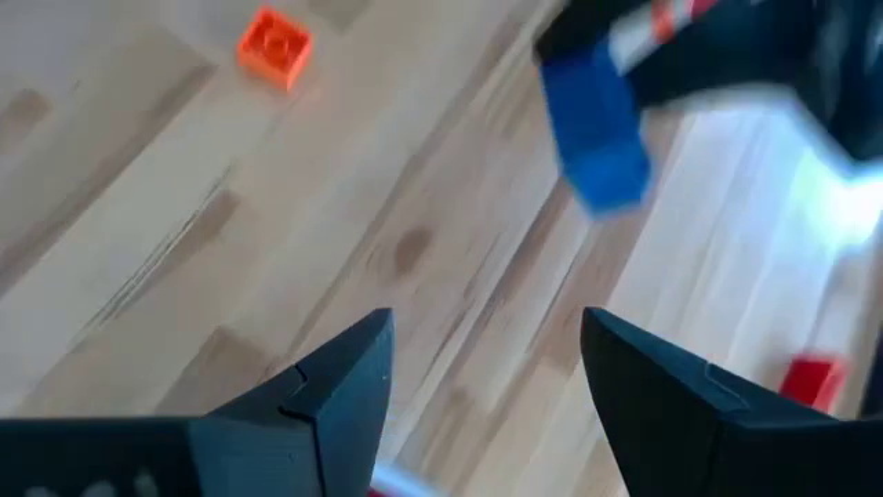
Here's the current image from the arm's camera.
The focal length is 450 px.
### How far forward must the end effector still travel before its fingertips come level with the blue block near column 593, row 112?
about 76 millimeters

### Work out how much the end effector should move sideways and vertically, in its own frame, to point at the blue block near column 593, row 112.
right: 42 millimeters, up: 45 millimeters

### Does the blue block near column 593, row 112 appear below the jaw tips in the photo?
no

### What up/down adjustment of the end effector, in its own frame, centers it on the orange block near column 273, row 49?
up: 74 millimeters

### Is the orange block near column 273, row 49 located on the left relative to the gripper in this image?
yes

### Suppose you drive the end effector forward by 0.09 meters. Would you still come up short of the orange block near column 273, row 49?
yes

